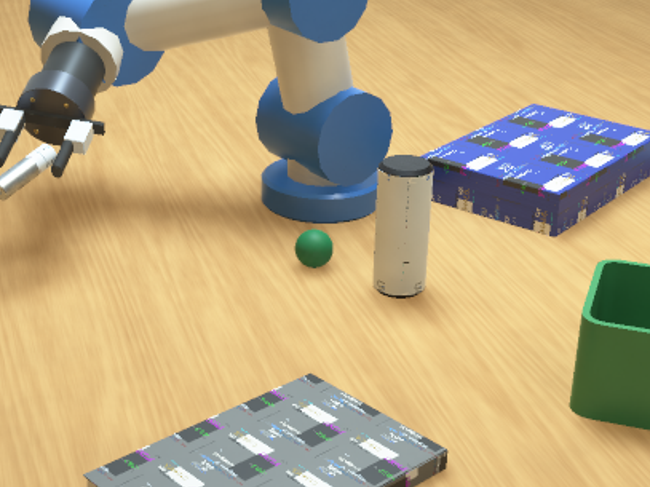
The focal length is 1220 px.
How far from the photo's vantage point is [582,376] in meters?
0.996

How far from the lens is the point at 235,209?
1.400 m

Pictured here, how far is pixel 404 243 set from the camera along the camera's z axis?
1173 mm

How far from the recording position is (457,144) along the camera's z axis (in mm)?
1471

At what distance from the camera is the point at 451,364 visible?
108.3 cm

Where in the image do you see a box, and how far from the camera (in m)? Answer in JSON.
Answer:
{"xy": [542, 168], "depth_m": 1.402}

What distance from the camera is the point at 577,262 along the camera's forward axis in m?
1.291

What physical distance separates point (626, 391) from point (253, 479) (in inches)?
12.56

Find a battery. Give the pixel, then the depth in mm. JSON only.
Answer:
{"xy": [23, 171], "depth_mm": 1158}

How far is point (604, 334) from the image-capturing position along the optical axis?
972 mm

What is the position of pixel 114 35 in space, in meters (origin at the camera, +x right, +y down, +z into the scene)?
(-0.221, -0.218, 1.291)

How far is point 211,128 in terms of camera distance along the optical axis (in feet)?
5.451

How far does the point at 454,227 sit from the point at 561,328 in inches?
9.87

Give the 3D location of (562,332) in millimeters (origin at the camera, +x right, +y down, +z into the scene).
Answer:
(224, 84, 1144)
